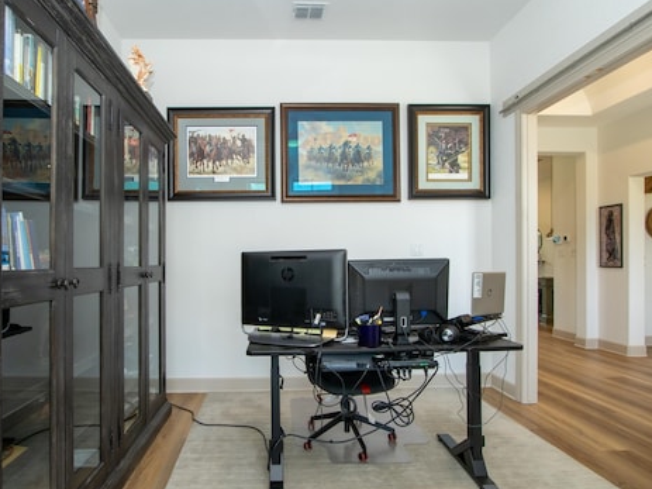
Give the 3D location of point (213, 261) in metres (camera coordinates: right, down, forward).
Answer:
(-1.03, 0.15, 3.24)

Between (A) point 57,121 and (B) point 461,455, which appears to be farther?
(B) point 461,455

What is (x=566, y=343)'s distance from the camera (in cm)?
569

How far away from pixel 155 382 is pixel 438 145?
313 centimetres

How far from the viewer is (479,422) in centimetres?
214

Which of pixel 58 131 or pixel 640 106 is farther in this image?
pixel 640 106

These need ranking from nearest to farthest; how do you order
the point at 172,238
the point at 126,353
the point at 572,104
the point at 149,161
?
the point at 126,353 → the point at 149,161 → the point at 172,238 → the point at 572,104

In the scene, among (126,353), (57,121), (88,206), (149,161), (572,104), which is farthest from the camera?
(572,104)

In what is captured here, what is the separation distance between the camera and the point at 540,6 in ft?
10.1

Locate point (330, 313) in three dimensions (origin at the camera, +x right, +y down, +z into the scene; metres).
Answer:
(0.01, 0.38, 2.05)

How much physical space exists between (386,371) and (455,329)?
51 centimetres

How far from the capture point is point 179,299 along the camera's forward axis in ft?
10.4

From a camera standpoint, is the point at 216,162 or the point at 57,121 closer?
the point at 57,121

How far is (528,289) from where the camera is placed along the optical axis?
3224 mm

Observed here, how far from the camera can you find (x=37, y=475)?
1.25m

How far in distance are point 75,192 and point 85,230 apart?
0.20 meters

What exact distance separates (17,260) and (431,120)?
3362 mm

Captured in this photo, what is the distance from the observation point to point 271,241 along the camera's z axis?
3318 millimetres

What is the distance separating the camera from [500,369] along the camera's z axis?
3.47 metres

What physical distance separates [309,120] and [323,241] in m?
1.10

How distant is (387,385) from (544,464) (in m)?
0.96

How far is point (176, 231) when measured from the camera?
3.18 m

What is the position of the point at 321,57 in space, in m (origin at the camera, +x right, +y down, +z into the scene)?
(-0.06, -1.71, 3.45)
